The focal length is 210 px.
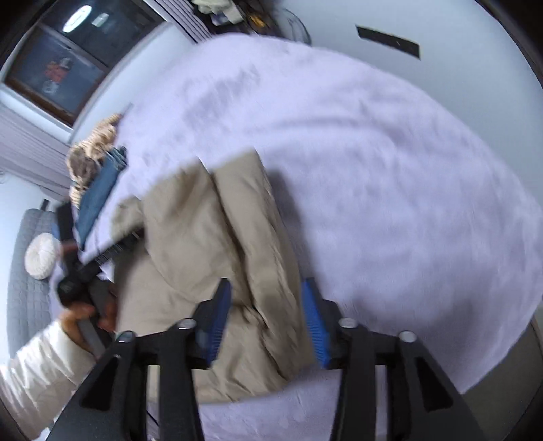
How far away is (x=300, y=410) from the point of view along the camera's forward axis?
163mm

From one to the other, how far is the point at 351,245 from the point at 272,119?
0.804 feet

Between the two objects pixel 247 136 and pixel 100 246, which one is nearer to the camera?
pixel 247 136

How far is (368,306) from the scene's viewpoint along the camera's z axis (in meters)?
0.171

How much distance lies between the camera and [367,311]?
0.170 m

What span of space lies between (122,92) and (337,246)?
2.134m

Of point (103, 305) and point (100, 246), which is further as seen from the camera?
point (100, 246)

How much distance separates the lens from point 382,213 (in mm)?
190

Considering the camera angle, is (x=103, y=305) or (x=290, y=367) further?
(x=103, y=305)

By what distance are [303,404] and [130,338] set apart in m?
0.196

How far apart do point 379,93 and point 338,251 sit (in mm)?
243

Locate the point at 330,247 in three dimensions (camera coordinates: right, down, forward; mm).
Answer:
(67, 16, 209)

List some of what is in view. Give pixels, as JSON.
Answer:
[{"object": "jacket", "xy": [210, 244]}]

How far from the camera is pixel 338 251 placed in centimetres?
20.3

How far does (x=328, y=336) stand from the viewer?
0.075 metres

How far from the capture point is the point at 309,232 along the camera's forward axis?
22.8 cm

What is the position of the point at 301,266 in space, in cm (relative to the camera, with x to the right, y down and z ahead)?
(3.9, 3.7, 21.7)

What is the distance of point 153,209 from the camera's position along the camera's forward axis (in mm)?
211
